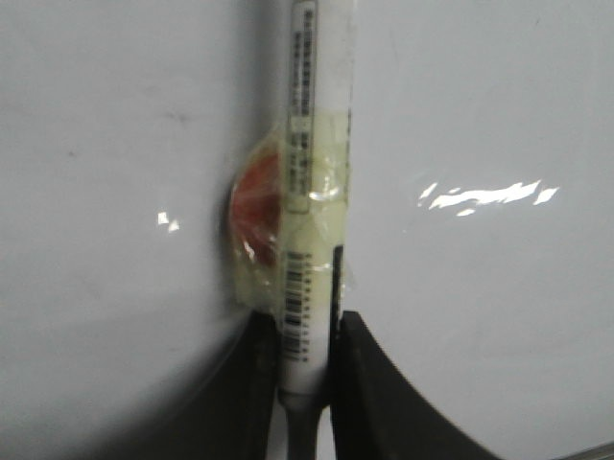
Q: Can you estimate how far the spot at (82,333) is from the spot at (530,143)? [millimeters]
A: Roughly 138 millimeters.
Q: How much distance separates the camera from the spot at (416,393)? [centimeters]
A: Roughly 8 centimeters.
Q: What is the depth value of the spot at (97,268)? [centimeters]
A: Roughly 11 centimeters.
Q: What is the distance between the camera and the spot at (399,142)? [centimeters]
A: Roughly 13 centimeters.
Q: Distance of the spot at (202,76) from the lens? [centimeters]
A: Roughly 11 centimeters.
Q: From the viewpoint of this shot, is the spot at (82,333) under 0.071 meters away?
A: No.
